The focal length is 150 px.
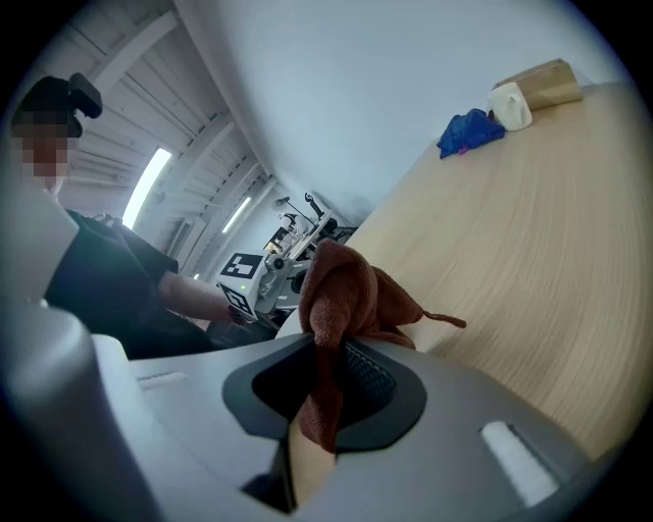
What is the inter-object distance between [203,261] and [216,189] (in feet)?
6.674

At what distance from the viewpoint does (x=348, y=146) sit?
0.999 m

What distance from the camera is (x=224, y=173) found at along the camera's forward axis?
2920 mm

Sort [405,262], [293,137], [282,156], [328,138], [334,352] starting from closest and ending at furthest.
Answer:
[334,352]
[405,262]
[328,138]
[293,137]
[282,156]

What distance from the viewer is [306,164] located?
1732mm

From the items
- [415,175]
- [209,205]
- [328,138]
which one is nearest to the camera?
[415,175]

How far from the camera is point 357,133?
816 millimetres

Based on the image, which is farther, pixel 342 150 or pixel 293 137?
pixel 293 137

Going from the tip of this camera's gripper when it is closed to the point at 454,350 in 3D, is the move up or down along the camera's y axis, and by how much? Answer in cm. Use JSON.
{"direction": "down", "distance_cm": 2.9}

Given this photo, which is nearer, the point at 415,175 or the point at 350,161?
the point at 415,175

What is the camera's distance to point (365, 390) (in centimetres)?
6.7

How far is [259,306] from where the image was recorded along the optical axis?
0.198 metres

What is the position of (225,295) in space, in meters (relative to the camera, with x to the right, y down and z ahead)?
(-0.157, 0.056, 0.207)

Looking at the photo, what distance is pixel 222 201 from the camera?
3.262 m

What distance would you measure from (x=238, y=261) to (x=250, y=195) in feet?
14.516

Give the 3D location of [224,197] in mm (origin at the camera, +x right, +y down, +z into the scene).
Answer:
(-2571, -1530, 3257)

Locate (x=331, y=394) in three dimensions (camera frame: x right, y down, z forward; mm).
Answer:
(2, 90, 83)

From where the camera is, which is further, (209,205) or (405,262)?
(209,205)

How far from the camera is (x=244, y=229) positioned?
382.9 centimetres

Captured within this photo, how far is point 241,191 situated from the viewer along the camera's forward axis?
3.601 m

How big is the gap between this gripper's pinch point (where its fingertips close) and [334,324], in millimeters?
25

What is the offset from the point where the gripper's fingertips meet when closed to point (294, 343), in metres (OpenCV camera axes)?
(-0.013, -0.004, -0.025)

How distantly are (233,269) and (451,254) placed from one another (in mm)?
305

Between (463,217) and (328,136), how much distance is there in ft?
4.140

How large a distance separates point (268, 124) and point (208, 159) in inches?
71.67

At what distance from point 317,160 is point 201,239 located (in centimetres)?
375.6

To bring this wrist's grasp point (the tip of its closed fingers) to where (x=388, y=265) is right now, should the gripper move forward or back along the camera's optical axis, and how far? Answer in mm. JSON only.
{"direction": "forward", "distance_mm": 164}
